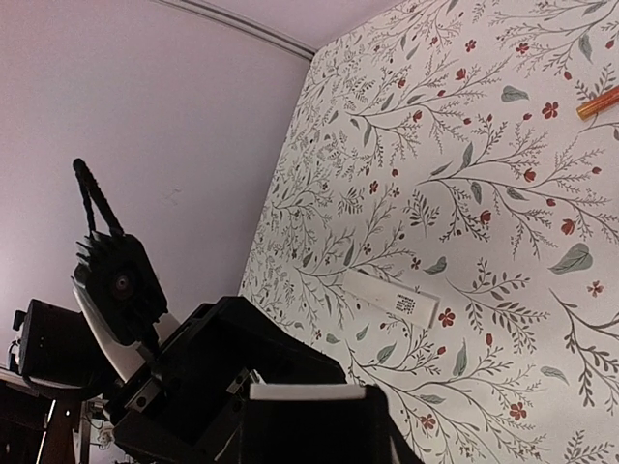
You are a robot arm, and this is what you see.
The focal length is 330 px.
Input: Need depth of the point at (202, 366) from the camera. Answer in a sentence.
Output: Along the camera's viewing axis, the point at (202, 366) is 172 mm out.
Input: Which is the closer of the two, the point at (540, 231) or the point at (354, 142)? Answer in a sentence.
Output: Between the point at (354, 142) and the point at (540, 231), the nearer to the camera turns out to be the point at (540, 231).
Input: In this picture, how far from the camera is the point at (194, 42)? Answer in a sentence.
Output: The estimated depth of the point at (194, 42) from the camera is 671 mm.
